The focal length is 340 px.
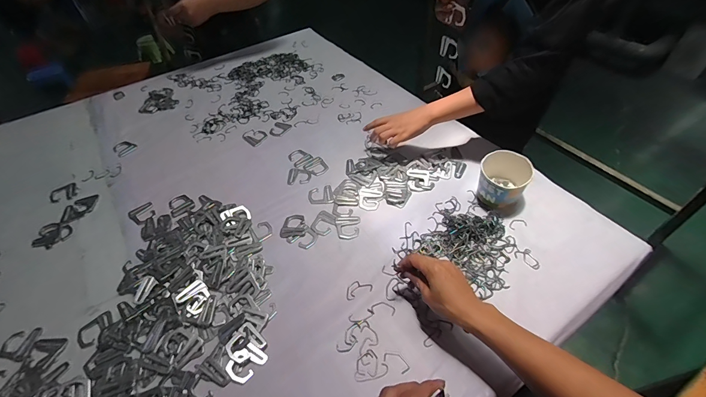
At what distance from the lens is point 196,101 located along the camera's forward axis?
98.9 centimetres

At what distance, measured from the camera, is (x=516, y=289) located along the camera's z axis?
553 millimetres

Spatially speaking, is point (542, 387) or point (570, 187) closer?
point (542, 387)

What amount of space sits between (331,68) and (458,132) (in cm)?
47.7

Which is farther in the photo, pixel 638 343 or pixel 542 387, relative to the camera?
pixel 638 343

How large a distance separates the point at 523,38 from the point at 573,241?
1.383 feet

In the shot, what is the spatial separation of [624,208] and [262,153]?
1.559 metres

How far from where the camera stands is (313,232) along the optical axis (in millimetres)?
643

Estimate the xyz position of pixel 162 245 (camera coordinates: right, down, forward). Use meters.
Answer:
(-0.360, 0.089, 0.635)

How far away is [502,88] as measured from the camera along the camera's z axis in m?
0.648

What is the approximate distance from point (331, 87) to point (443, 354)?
780mm

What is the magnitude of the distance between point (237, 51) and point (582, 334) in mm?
1764

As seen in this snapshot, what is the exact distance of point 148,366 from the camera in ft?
1.612

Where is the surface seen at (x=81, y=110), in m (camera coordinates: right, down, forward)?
(-0.799, -0.260, 0.989)

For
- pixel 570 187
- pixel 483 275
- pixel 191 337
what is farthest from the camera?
pixel 570 187

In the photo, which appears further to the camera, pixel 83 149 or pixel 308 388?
pixel 83 149

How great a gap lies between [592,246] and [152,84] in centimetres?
126.0

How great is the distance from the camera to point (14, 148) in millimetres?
892

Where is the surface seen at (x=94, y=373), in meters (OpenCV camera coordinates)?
(-0.377, 0.256, 0.491)

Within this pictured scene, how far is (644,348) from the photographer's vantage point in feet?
4.475

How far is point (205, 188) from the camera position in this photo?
0.740 m

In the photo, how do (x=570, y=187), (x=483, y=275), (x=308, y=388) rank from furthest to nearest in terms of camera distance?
1. (x=570, y=187)
2. (x=483, y=275)
3. (x=308, y=388)

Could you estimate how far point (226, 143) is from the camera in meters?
0.846
